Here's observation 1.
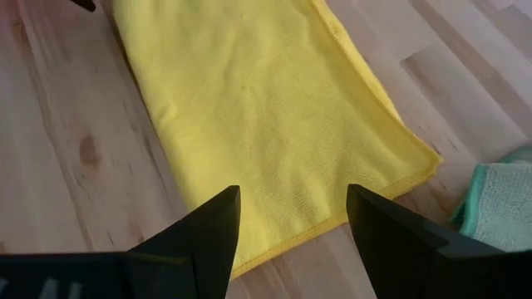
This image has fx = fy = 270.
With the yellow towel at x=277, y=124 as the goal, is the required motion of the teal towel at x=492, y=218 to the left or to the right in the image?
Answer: left
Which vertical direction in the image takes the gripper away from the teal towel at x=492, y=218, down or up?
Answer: up
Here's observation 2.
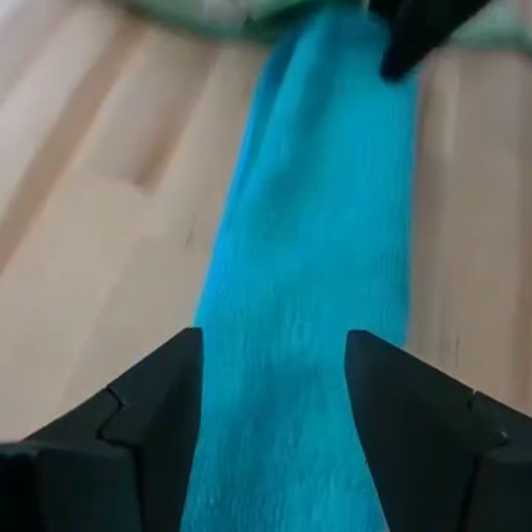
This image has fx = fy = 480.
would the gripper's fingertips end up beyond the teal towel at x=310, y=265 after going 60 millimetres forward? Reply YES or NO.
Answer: NO
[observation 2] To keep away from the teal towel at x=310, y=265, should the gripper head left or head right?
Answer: left
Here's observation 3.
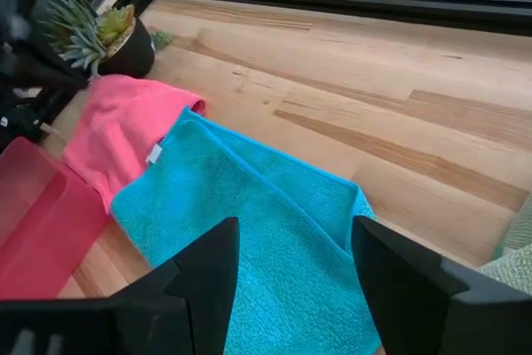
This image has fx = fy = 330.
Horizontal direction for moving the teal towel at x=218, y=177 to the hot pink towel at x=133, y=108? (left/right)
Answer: left
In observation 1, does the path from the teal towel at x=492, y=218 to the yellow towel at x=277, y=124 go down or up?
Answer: up
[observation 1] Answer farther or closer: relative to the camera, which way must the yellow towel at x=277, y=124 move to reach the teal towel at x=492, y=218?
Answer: closer
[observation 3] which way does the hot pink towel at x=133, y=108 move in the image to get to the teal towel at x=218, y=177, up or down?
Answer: down
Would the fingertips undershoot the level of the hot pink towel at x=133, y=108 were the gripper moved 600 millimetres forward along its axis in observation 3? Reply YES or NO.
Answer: NO
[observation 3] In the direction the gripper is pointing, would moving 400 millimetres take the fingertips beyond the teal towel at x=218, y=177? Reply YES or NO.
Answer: YES
